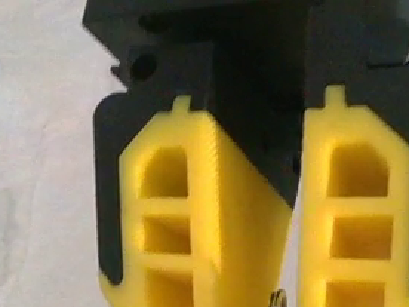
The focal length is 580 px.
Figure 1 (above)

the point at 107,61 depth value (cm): 55.9
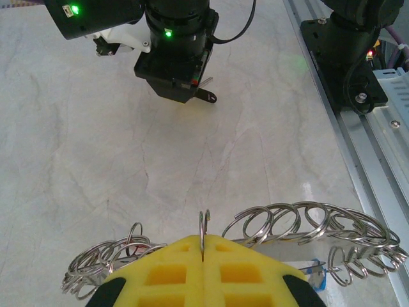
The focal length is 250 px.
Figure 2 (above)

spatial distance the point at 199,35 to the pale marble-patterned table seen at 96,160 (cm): 20.1
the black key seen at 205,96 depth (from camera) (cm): 34.9
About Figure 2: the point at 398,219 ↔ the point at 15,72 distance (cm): 59.7
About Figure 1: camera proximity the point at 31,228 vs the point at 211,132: point at 211,132
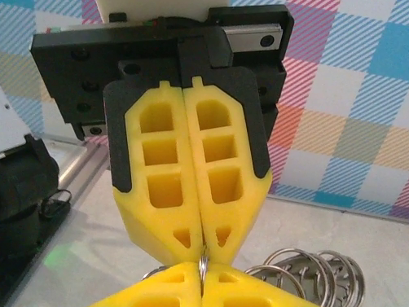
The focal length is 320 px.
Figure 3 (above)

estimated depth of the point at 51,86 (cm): 12.2
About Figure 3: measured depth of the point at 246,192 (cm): 9.9
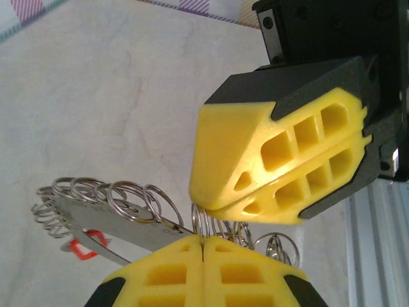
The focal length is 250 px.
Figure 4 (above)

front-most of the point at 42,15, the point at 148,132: point at 148,132
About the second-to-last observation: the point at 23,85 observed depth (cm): 63.2
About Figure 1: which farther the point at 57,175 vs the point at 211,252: point at 57,175
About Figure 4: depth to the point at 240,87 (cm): 9.9
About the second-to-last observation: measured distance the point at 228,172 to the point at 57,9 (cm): 59.6
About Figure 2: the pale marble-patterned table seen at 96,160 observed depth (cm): 32.4
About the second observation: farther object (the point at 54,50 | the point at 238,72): point at 54,50
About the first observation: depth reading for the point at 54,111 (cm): 51.5
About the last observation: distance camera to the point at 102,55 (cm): 53.0
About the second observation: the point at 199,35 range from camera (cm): 23.2
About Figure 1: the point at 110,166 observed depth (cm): 11.8
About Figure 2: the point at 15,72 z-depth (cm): 43.5
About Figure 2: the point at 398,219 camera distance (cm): 25.4
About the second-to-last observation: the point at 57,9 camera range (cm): 56.4
